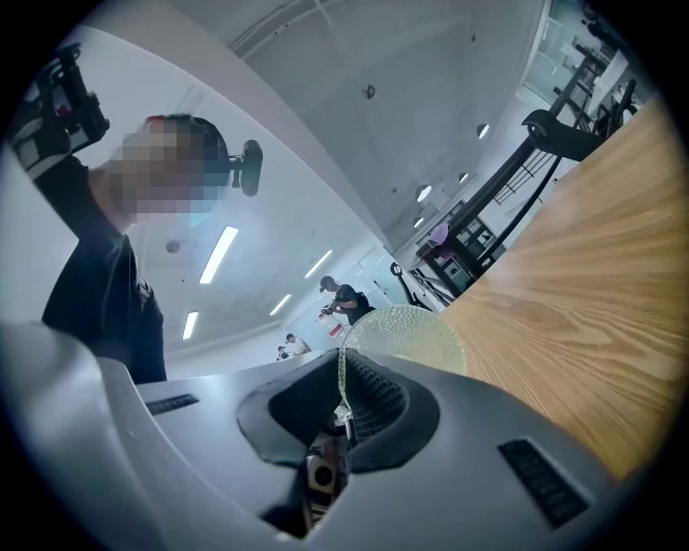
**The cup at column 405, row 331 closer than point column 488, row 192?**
yes

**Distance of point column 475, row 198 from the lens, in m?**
about 0.644 m

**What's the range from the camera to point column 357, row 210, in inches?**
about 100.1 in

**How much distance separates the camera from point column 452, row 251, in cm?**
about 70.6 cm

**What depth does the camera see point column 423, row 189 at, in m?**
about 3.701 m

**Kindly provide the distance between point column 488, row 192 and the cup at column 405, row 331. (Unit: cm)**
about 93.2 cm

